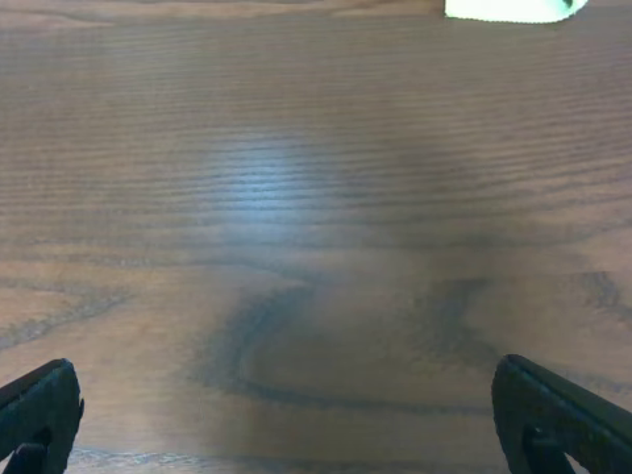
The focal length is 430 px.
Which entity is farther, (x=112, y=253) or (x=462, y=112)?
(x=462, y=112)

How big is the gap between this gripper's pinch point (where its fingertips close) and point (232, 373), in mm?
83

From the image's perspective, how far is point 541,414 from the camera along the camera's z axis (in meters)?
0.082

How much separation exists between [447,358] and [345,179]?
9.4cm

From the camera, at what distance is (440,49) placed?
26.0 centimetres

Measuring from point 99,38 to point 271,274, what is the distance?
0.187 meters

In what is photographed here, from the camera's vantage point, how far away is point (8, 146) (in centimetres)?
21.0

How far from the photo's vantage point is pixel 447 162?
22.4cm

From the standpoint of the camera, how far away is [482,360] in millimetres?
181

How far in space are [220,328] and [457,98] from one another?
17.9 centimetres

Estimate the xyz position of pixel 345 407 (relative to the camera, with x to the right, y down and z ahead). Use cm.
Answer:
(1.1, 6.7, 16.9)

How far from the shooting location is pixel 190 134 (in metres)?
0.221

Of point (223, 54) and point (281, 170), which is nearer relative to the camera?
point (281, 170)

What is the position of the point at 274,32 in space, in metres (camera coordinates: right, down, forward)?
(-0.026, -0.125, 0.259)

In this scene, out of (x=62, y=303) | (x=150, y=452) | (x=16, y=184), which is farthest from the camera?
(x=16, y=184)

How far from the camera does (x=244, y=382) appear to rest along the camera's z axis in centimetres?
16.9

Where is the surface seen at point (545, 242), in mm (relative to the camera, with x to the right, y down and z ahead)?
(106, 3, 207)

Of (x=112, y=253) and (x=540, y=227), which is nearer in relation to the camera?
(x=112, y=253)

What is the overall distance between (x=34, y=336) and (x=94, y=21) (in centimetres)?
19.8

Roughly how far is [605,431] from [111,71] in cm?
26.6

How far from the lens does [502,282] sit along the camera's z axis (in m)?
0.196

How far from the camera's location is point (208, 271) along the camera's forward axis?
18.8 centimetres

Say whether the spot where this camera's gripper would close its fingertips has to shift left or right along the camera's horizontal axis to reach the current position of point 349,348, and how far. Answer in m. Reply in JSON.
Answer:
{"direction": "right", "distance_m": 0.022}

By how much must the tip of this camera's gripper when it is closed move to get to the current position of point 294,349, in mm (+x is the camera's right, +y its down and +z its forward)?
(-1, 12, 82)

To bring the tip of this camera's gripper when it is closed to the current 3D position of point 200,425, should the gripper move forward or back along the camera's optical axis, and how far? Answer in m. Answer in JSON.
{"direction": "forward", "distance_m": 0.067}

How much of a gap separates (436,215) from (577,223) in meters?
0.067

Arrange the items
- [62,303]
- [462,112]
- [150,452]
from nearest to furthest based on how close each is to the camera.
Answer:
1. [150,452]
2. [62,303]
3. [462,112]
